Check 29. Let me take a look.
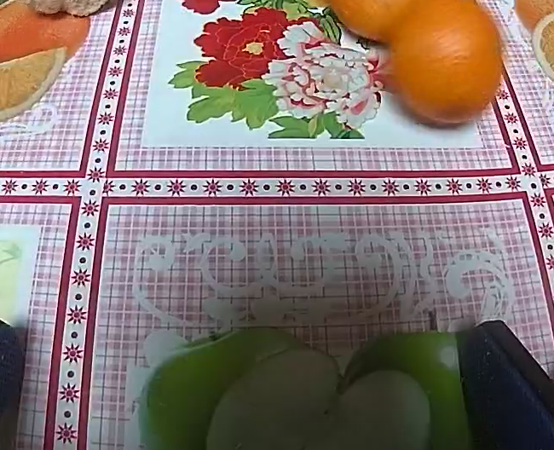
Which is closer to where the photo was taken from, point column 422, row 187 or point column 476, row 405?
Closer: point column 476, row 405
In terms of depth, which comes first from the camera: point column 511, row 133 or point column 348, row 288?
That's point column 348, row 288.
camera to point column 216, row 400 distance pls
Maybe 10.9 cm.
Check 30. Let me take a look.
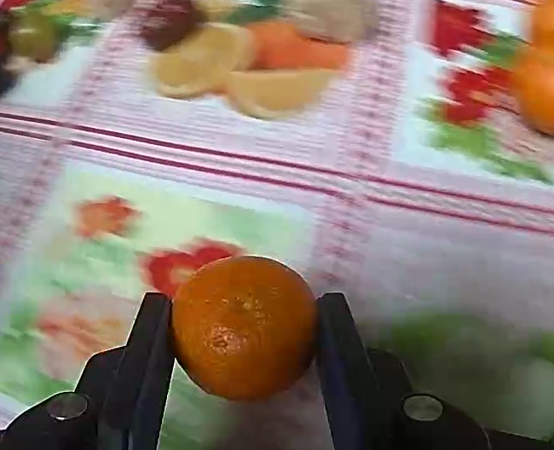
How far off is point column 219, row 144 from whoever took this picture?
Approximately 19.3 cm.
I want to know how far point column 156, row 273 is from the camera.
I'd say 17.2 cm.
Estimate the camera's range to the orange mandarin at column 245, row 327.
Maybe 10.5 cm.
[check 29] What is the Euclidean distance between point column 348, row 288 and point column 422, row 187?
About 3.5 cm apart.
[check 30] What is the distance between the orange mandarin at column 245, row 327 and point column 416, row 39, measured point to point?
About 15.8 cm, straight-line.
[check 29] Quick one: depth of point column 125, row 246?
Depth: 12.4 cm.
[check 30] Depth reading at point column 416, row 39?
It's about 20.8 cm away.
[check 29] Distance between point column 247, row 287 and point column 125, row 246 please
Looks like 3.1 cm.
